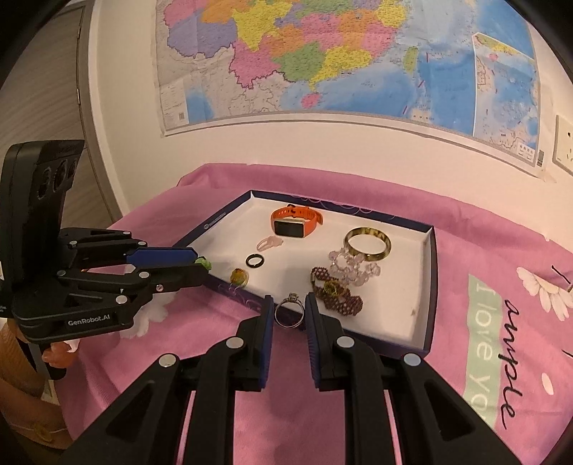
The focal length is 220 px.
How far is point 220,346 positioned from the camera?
7.5 centimetres

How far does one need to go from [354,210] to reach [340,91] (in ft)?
0.671

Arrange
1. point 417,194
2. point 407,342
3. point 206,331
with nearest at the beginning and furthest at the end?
point 407,342 → point 206,331 → point 417,194

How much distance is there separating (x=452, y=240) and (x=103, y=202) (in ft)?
5.014

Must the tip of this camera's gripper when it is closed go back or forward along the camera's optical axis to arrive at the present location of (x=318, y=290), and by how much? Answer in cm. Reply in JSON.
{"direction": "forward", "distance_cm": 9.4}

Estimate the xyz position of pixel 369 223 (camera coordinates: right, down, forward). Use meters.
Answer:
(0.114, -0.034, 0.292)

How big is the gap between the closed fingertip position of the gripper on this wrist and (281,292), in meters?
0.099

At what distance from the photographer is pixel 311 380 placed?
5.97 inches

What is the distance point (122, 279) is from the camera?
10.3cm

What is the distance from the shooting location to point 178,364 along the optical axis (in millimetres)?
65

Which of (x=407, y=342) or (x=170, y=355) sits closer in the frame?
(x=170, y=355)

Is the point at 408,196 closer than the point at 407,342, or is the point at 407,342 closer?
the point at 407,342

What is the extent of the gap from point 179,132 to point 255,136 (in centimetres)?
29.0

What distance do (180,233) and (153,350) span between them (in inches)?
8.31

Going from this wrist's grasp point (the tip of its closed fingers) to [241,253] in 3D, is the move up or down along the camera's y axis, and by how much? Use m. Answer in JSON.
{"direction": "up", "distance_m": 0.028}

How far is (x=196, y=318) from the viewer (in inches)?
8.11

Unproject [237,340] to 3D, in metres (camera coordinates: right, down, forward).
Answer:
(-0.020, 0.037, 0.080)

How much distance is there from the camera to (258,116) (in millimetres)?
388

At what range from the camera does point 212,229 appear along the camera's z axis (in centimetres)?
31.0

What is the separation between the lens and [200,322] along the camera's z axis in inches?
7.97

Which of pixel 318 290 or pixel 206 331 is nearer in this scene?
pixel 206 331

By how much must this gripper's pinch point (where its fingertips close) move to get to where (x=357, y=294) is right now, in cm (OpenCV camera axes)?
(7.0, 1.2, 8.6)

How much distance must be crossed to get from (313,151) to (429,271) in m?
0.290

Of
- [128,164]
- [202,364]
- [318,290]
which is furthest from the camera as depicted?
[128,164]

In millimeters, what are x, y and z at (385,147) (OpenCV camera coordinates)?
(161, -164, 309)

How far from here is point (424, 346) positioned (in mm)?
136

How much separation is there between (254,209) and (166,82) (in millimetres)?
516
